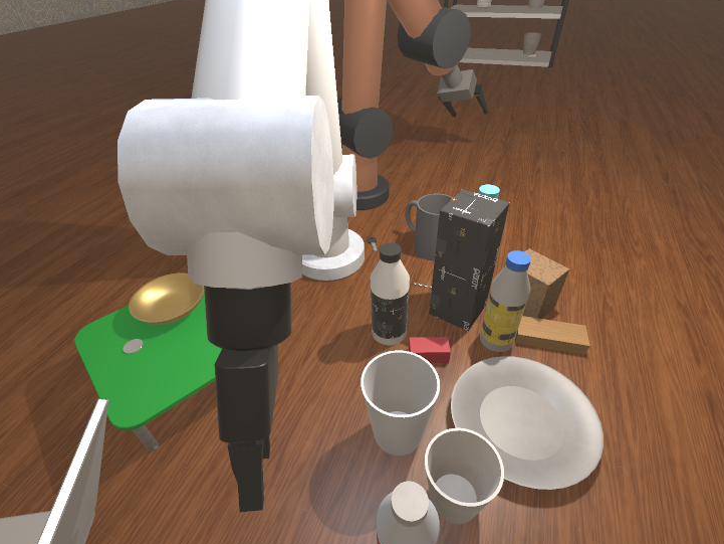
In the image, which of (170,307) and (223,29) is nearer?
(223,29)

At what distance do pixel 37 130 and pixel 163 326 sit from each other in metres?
1.36

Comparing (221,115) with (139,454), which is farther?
(139,454)

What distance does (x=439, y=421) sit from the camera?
0.53 meters

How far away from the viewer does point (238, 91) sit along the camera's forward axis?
0.27 meters

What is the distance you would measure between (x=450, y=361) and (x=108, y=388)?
462 mm

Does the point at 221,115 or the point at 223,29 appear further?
the point at 223,29

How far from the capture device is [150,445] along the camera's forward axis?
507mm

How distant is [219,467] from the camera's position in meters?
0.50

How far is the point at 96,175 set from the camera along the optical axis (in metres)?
1.15

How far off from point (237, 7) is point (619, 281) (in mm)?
743

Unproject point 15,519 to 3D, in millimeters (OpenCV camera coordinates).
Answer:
(-389, 278, 448)

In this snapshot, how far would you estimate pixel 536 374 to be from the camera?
0.57m

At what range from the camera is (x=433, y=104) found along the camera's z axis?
1519 mm

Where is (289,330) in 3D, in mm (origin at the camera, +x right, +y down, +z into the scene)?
(-55, 45, 308)

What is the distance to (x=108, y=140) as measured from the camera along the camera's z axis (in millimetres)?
1350

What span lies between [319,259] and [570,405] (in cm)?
46.8
